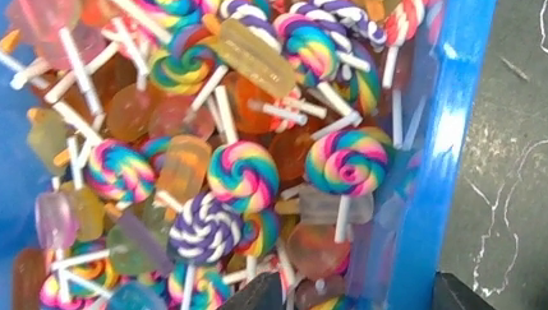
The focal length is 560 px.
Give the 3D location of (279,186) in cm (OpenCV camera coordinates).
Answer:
(0.2, 1.2, 19.9)

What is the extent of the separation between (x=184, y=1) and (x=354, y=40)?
54 mm

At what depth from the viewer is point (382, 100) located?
0.177 m

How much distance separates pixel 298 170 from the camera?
194mm

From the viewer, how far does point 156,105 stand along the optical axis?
0.200 meters

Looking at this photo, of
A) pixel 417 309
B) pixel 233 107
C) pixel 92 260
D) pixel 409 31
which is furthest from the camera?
pixel 92 260

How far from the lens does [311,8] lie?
171 mm

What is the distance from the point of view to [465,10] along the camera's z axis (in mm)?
127

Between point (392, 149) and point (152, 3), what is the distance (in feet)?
0.288

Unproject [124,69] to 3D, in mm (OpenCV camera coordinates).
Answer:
(-49, -28, 198)

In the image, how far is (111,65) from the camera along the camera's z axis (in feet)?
0.645

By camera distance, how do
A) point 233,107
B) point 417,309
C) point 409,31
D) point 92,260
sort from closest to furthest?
point 417,309 → point 409,31 → point 233,107 → point 92,260

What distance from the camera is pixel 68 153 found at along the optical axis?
8.30 inches

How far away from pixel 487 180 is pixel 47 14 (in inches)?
7.02

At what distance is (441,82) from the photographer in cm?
12.8

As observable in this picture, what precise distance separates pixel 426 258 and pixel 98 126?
124mm

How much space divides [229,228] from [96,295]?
2.34 inches

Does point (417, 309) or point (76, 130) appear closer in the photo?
point (417, 309)

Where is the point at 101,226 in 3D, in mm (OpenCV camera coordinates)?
(-63, 27, 216)

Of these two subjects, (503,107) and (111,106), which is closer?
(111,106)

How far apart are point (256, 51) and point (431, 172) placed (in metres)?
0.075

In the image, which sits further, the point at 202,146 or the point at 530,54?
the point at 530,54

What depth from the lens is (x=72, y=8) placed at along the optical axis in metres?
0.188
